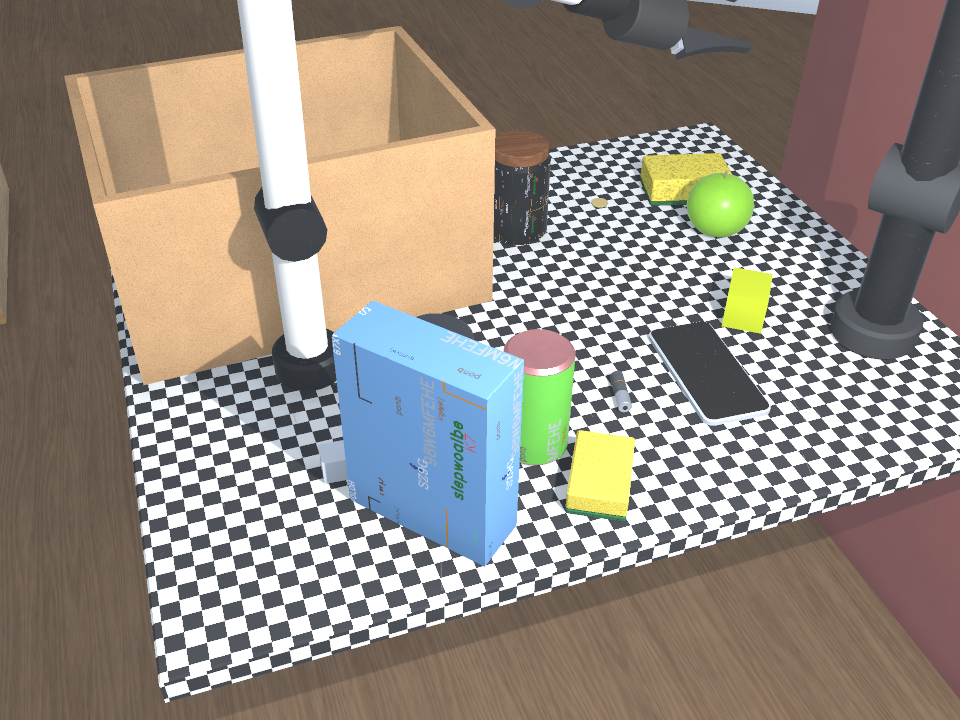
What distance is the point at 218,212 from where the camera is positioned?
3.162ft

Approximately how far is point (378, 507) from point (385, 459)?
70mm

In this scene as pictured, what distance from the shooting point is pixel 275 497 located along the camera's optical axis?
0.930 m

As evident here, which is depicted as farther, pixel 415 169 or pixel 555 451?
pixel 415 169

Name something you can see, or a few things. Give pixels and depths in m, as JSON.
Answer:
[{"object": "phone", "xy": [709, 373], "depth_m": 1.059}, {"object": "jar", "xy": [521, 187], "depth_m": 1.201}]

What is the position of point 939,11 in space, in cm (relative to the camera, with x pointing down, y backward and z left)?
(-44.0, -125.6, -58.0)

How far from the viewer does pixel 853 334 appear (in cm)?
108.5

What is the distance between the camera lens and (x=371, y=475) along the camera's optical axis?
2.903 feet

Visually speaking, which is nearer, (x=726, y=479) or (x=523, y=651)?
(x=726, y=479)

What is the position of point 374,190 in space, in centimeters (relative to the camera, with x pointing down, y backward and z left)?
(-17.3, -101.7, 10.8)

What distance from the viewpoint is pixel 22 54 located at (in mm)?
3307

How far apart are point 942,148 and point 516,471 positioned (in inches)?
20.11

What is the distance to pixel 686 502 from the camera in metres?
0.929

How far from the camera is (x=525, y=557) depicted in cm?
87.8

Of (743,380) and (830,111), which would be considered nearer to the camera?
(743,380)

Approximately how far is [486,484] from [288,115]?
36.1cm

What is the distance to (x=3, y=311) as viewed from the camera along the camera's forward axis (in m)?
2.184

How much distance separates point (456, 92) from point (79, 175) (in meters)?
1.927
